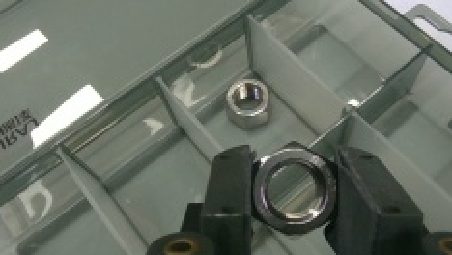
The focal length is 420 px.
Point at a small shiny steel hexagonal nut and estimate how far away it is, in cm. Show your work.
Location: (248, 93)
Opposite edges: (248, 80), (248, 128)
Apparent size = 128 - 80 = 48 px
Actual size ≈ 2.3 cm
Distance = focal length · actual size / apparent size = 420 · 2.3 / 48 = 20.1 cm
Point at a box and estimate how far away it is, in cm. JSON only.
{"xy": [60, 78], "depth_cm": 22.0}
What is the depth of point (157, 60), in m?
0.22
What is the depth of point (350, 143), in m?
0.18
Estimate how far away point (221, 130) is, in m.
0.21
